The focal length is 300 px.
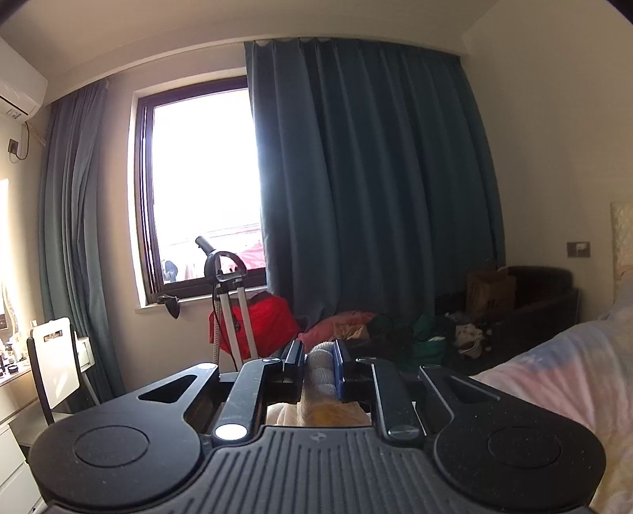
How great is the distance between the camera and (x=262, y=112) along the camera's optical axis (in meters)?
1.510

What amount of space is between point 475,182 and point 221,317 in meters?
1.740

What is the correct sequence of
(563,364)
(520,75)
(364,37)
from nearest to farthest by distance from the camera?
(563,364)
(520,75)
(364,37)

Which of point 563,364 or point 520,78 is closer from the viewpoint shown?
point 563,364

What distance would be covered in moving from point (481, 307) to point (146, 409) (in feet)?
5.736

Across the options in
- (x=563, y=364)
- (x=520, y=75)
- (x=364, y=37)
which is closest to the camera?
(x=563, y=364)

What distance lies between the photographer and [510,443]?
0.168 feet

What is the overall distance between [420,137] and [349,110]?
1.589ft

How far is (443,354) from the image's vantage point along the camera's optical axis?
3.660ft

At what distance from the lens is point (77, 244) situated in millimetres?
1336

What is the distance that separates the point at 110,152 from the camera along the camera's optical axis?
1.432 m

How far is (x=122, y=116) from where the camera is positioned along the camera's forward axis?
142.8 cm

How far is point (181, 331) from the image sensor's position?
154.9cm

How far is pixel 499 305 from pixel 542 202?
2.289ft

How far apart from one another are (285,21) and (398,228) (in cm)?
154.4

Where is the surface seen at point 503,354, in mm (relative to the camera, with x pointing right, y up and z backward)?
(765, -331, -1033)

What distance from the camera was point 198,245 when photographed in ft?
3.563

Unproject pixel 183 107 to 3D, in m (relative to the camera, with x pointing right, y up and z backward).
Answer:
(-0.931, 1.144, -1.631)

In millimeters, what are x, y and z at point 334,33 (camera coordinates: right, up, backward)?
(98, 1554, -1429)

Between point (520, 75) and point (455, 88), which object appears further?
point (455, 88)

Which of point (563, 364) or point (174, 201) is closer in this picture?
point (563, 364)

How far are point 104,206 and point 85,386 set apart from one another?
1.077 meters

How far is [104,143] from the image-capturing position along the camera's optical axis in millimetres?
1411
